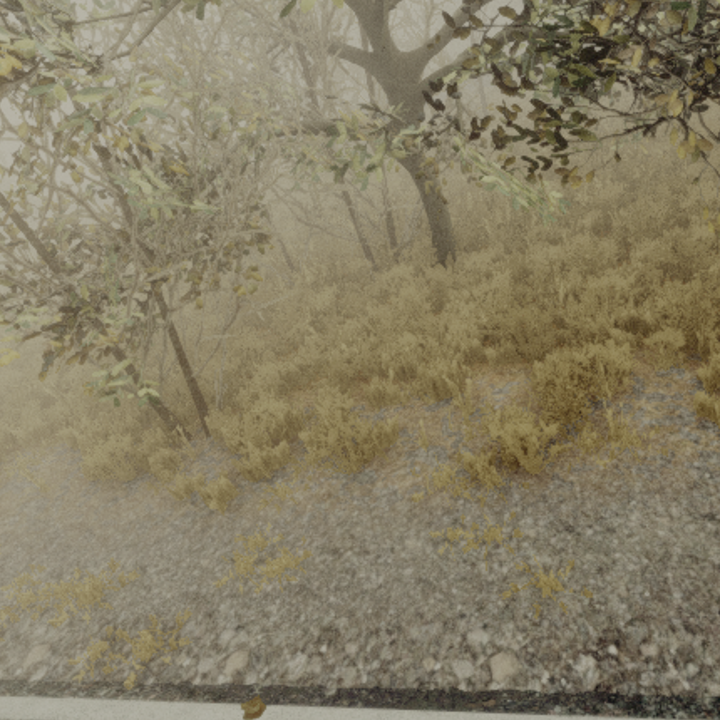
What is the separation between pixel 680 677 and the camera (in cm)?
303

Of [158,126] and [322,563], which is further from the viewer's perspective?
[158,126]

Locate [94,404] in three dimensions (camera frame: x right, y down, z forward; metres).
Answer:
(-3.88, 0.64, 8.31)

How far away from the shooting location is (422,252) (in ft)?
29.5

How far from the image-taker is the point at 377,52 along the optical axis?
24.7ft

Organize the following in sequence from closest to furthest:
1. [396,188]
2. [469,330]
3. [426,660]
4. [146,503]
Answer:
[426,660]
[146,503]
[469,330]
[396,188]

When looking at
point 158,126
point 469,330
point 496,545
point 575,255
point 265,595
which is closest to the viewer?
point 496,545

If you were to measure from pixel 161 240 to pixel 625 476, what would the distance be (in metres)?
5.32

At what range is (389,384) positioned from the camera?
20.7ft

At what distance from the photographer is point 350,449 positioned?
518 cm

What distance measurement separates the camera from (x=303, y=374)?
25.6 feet

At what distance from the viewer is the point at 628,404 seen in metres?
5.03

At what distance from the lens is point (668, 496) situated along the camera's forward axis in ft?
13.3

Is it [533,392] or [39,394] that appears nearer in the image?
[533,392]

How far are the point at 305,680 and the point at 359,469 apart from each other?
2073mm

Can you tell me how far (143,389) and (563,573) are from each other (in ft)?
15.9

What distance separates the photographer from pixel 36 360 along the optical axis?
10731mm

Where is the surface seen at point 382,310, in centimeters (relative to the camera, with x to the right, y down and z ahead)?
(37, -75, 798)

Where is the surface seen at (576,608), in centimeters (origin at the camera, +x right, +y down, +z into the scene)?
(150, 171, 360)

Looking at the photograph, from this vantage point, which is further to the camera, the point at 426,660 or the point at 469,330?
the point at 469,330

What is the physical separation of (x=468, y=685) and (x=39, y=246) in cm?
598

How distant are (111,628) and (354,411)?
10.3 ft

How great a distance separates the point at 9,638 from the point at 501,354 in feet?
18.7
